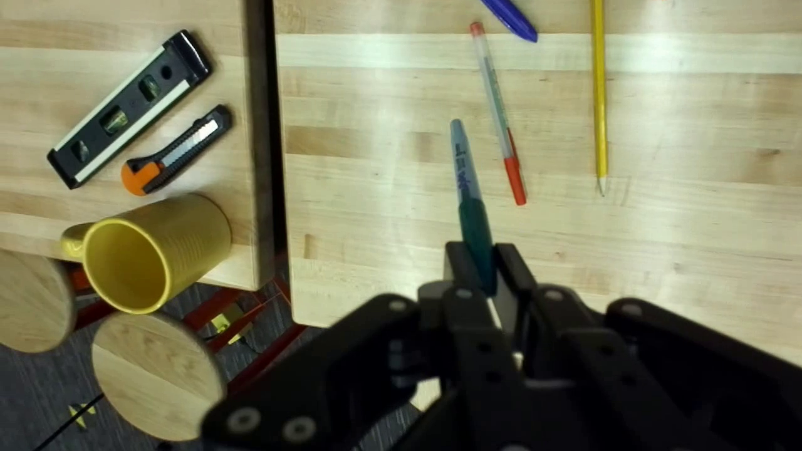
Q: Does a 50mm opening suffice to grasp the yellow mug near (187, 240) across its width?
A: No.
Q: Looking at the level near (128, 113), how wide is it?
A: Around 43mm.
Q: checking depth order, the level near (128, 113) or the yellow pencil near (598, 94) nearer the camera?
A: The yellow pencil.
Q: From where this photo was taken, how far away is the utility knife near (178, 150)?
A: Around 441mm.
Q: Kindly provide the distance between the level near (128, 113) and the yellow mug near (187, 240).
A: Around 142mm.
